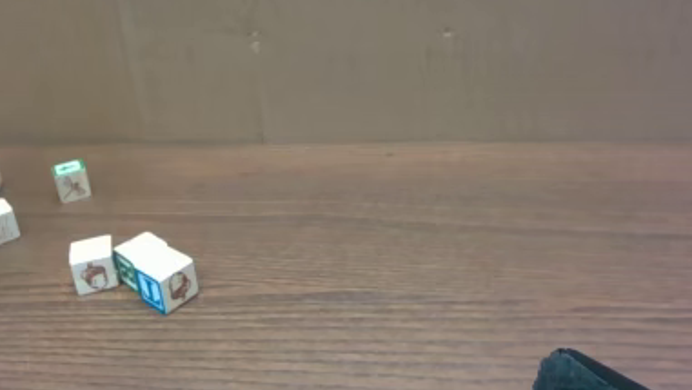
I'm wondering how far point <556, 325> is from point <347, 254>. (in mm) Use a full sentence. The direct distance between point <347, 254> and point <556, 325> works out to 148 mm.
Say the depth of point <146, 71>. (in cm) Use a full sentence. The depth of point <146, 71> is 63 cm.
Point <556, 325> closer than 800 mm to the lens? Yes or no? yes
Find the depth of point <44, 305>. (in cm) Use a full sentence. The depth of point <44, 305> is 41 cm.
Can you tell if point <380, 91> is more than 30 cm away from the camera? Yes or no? yes
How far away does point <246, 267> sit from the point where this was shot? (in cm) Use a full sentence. The distance between the lens and point <246, 267> is 44 cm.
